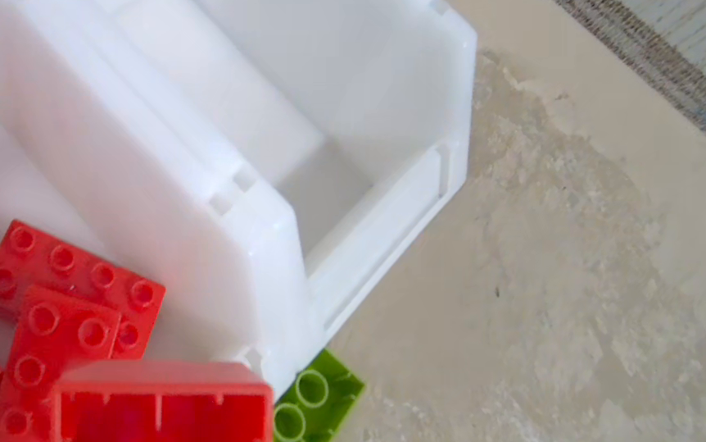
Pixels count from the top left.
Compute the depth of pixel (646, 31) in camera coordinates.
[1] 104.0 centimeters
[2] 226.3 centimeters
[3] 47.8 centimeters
3
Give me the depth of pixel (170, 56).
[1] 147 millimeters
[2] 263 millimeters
2
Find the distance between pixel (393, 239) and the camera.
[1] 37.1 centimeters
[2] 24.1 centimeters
2
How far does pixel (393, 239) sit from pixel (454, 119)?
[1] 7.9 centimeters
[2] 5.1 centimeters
2
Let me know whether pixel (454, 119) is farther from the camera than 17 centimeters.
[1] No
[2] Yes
2
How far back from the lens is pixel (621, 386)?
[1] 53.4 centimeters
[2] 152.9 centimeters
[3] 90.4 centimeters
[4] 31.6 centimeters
4
